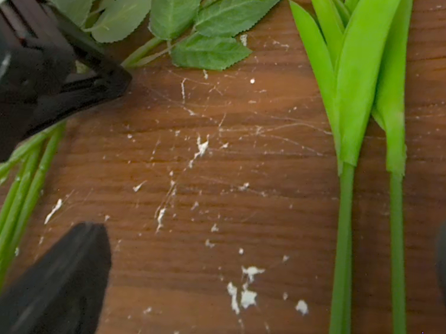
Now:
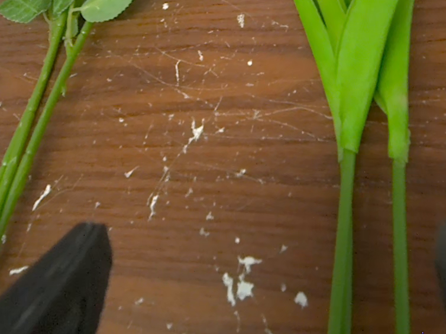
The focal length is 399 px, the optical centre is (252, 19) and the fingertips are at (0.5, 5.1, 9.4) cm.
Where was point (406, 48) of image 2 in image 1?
[402, 65]
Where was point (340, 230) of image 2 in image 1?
[340, 236]
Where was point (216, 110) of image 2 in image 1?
[220, 126]
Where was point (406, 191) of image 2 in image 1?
[402, 201]
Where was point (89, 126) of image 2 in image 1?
[99, 142]
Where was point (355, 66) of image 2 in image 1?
[353, 83]
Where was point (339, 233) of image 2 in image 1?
[339, 239]
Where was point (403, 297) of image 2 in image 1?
[400, 301]
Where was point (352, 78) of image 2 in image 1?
[350, 95]
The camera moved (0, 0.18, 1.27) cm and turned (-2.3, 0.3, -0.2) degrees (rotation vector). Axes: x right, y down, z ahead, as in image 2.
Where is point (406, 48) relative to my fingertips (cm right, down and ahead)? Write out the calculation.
In image 1: (402, 65)
Lens distortion: small
Without the rotation = (402, 65) rotated by (2.3, -0.3, 0.2) degrees = (399, 49)
Shift in x = 399 - 406 = -7 px, too small to triangulate
Estimated depth ≈ 18.0 cm
Right of the camera = (x - centre x) · depth / focal length = (406 - 252) · 18.0 / 399 = 6.9 cm
Down from the camera = (y - centre y) · depth / focal length = (48 - 19) · 18.0 / 399 = 1.3 cm
Offset = (right, down, depth) - fingertips = (6.9, 1.3, 18.0) - (0.5, 5.1, 9.4) = (6.4, -3.8, 8.6) cm
If I closed now, would that point be between the fingertips? no
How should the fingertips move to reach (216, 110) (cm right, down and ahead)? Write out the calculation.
In image 1: (220, 126)
Lens distortion: small
Without the rotation = (220, 126) rotated by (2.3, -0.3, 0.2) degrees = (218, 109)
Shift in x = 218 - 216 = 2 px, too small to triangulate
Estimated depth ≈ 21.8 cm
Right of the camera ≈ -2.0 cm
Down from the camera ≈ 4.6 cm
Offset = (right, down, depth) - fingertips = (-2.0, 4.6, 21.8) - (0.5, 5.1, 9.4) = (-2.5, -0.5, 12.4) cm
If I closed now, would that point be between the fingertips? no
